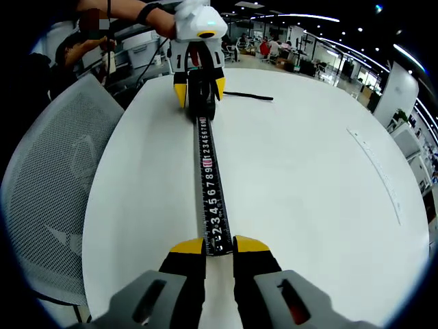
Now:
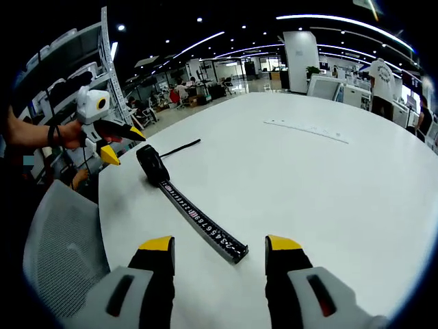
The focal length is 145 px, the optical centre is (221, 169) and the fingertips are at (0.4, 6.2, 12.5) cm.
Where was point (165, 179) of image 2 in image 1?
[208, 117]
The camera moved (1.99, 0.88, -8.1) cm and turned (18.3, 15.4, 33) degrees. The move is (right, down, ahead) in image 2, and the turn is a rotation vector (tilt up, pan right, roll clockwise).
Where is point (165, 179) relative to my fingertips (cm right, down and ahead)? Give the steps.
Match in image 1: (208, 117)
Lens distortion: too large to triangulate
Estimated depth ~ 30.6 cm
Right of the camera ~ -12.3 cm
Down from the camera ~ 2.2 cm
Offset = (right, down, depth) - fingertips = (-12.3, 2.2, 30.6) - (0.4, 6.2, 12.5) = (-12.7, -4.0, 18.1) cm
Would closing now pinch that exact spot? no
